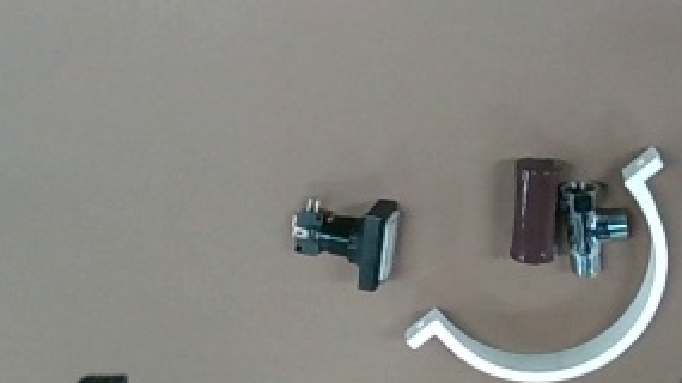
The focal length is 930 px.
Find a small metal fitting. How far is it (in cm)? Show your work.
Pixel: (589, 226)
Opposite edges: (568, 232), (629, 220)
Apparent span = √((629 - 568)² + (232 - 220)²) = 62 px
True span ≈ 3.9 cm
Depth = focal length × true span / apparent span = 930 × 3.9 / 62 = 58.5 cm
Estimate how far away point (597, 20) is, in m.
0.567
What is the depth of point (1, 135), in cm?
59.4
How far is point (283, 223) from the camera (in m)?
0.599
